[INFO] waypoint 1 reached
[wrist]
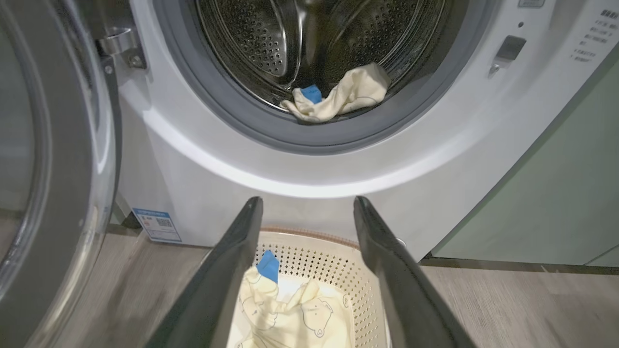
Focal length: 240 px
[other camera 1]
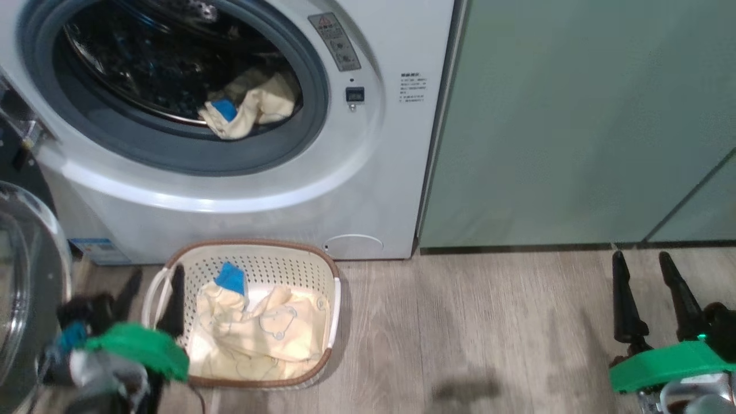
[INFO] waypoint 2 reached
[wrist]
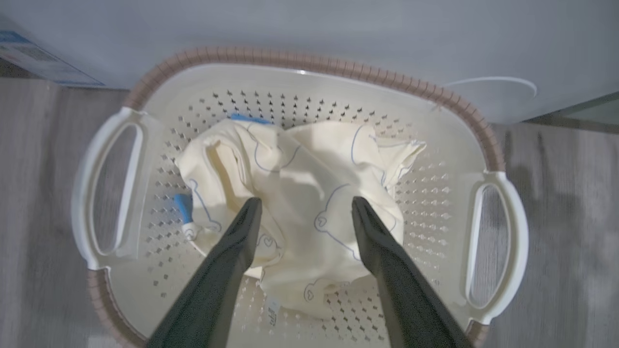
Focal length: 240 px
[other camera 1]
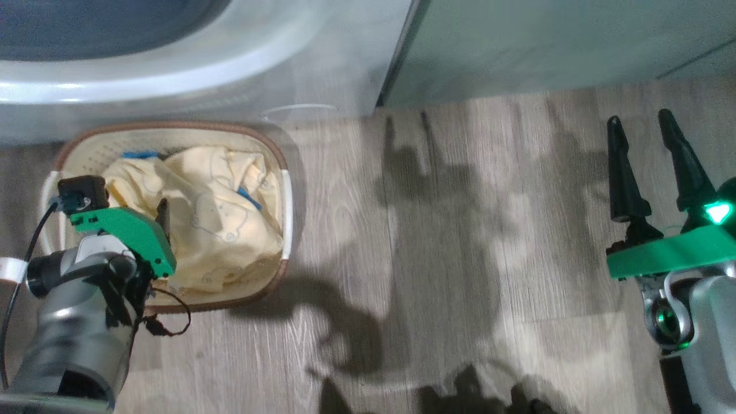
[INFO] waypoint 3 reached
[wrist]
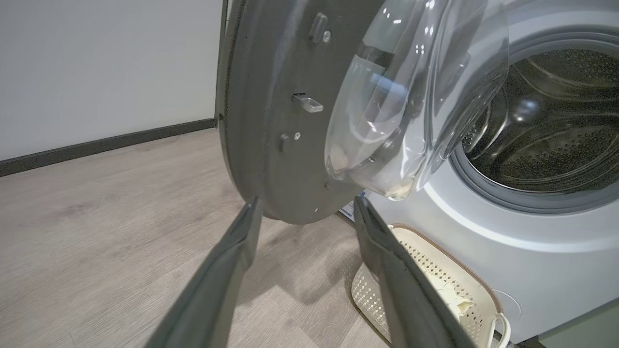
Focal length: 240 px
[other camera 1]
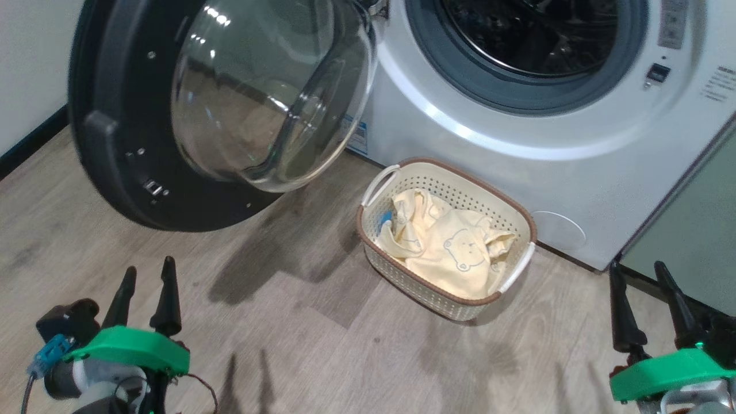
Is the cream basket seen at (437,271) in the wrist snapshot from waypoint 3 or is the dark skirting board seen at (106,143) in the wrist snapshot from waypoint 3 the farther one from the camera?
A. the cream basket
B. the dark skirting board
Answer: B
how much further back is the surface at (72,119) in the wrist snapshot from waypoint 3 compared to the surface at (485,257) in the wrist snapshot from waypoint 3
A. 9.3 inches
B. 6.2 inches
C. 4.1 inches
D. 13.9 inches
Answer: B
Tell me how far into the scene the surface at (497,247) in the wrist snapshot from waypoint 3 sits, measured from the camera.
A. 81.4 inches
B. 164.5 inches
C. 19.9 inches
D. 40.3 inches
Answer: C
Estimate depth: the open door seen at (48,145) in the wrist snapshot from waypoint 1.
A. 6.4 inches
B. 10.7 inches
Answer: A
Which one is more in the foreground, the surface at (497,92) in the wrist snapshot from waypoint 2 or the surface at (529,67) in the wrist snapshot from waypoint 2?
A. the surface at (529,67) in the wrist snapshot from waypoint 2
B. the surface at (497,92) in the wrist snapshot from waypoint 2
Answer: A
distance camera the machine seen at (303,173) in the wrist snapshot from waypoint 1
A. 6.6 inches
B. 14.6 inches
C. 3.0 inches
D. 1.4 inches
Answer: B
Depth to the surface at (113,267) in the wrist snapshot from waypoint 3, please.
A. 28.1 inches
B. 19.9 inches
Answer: B
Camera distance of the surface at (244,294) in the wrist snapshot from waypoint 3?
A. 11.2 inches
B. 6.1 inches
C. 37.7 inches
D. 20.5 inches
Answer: D
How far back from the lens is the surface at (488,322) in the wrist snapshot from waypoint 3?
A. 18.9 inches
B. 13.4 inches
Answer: A
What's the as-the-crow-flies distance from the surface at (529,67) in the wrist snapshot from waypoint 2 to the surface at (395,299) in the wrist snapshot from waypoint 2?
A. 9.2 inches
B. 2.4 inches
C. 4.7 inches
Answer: A
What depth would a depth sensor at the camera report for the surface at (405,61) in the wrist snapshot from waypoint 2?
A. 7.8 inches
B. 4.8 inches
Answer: A
